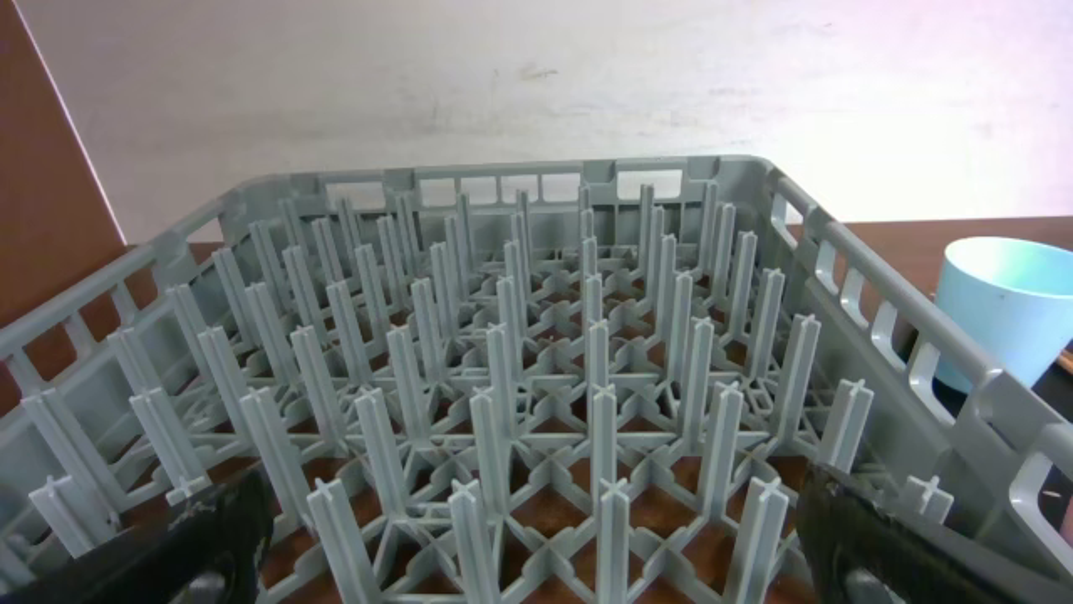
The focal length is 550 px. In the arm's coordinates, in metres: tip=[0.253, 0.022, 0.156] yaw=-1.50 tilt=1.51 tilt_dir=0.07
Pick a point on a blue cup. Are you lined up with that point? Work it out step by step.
Blue cup: at (1015, 302)
Where the gripper would land if lowered vertically: below the picture
Gap right in the picture ~ 0.265 m
Gap up in the picture ~ 0.197 m
Picture right, in the arm's axes = (cos(yaw), sin(yaw)) = (cos(-1.50), sin(-1.50)) = (0.071, -0.997)
Picture up, in the arm's axes = (-sin(yaw), cos(yaw)) = (0.997, 0.071)
Move = gap right * picture right + gap up * picture up = 0.265 * (0.071, -0.997) + 0.197 * (0.997, 0.071) = (0.215, -0.250) m
Goal = tip + move = (0.253, 0.022) + (0.215, -0.250) = (0.468, -0.228) m
Length of the move = sqrt(0.215**2 + (-0.250)**2) = 0.330 m
Lined up (within 0.02 m)? 0.330 >= 0.02, so no
